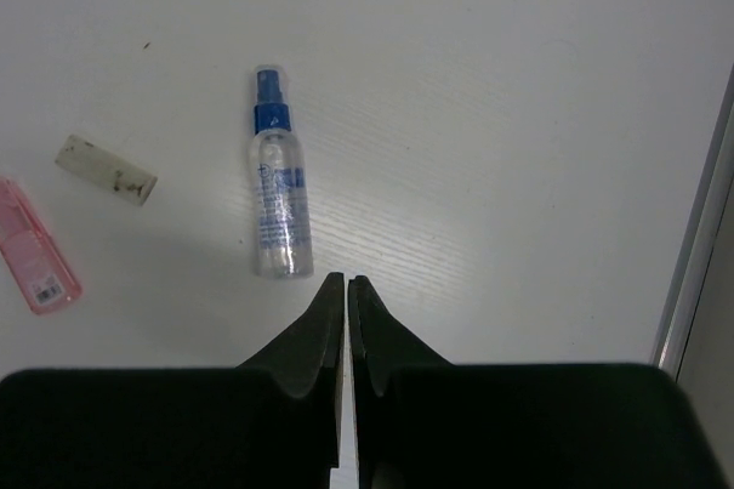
If this image were split down the middle into two tiles, which tile would hold the paler eraser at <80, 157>, left or right?
Answer: Left
If a tool sweeps the paler eraser rightward in the camera image, does the paler eraser get closer to the bottle at <285, 250>?
Answer: Yes
If this photo were flipped upside down, would the bottle at <285, 250> appear above the paler eraser?
Answer: Yes
